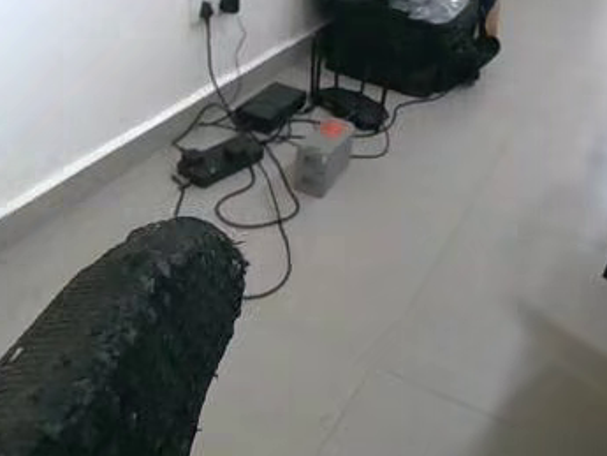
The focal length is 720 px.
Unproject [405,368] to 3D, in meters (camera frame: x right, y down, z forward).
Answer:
(0.164, 0.222, 1.125)

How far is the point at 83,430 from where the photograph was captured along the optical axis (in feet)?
0.215

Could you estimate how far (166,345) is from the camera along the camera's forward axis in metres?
0.081

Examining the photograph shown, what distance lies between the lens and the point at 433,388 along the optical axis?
43.30 inches

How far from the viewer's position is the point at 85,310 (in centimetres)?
7.6

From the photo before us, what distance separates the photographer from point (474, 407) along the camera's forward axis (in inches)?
42.30

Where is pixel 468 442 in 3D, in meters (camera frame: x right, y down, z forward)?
(0.241, 0.310, 1.026)

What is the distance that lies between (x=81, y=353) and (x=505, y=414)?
42.78 inches

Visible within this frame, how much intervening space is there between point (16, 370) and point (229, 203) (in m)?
1.380

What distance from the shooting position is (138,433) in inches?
2.90

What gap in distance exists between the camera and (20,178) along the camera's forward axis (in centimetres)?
128.4

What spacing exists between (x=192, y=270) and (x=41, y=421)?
0.031 meters

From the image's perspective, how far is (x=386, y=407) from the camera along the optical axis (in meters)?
1.065

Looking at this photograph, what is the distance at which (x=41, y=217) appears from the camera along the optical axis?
1343 mm

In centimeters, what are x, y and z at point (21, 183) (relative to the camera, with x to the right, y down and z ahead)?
(-47.1, -7.7, 129.1)
